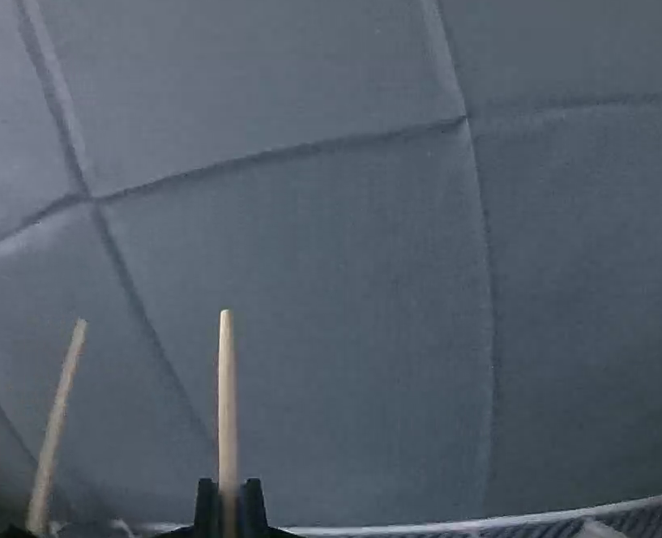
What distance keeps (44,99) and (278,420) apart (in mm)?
259

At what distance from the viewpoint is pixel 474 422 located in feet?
1.033

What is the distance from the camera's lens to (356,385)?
12.22 inches

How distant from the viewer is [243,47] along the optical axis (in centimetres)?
22.9

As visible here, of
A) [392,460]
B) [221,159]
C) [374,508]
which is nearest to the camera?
[221,159]

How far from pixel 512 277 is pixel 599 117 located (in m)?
0.103

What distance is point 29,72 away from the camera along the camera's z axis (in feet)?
0.776

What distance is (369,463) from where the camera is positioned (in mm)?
342

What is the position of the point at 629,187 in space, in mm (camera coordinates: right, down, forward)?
(166, -52, 236)

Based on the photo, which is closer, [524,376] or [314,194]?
[314,194]

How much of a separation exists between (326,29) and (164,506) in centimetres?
40.6

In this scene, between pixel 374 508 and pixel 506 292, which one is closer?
pixel 506 292

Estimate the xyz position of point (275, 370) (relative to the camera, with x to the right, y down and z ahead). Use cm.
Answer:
(-3.5, 6.5, 31.1)

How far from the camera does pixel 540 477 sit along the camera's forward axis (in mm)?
335

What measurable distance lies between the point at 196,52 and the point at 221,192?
0.254 ft

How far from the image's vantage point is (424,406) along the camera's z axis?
0.313 metres

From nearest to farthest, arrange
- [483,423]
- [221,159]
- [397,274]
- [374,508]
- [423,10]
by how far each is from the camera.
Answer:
[423,10] → [221,159] → [397,274] → [483,423] → [374,508]

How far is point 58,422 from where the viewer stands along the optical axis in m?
0.360

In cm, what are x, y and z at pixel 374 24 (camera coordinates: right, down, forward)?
(2.6, -11.8, 22.0)

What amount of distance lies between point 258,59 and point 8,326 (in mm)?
269

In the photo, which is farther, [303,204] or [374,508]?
[374,508]

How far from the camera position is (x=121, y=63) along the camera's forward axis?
23.4 centimetres

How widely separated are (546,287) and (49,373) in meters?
0.354
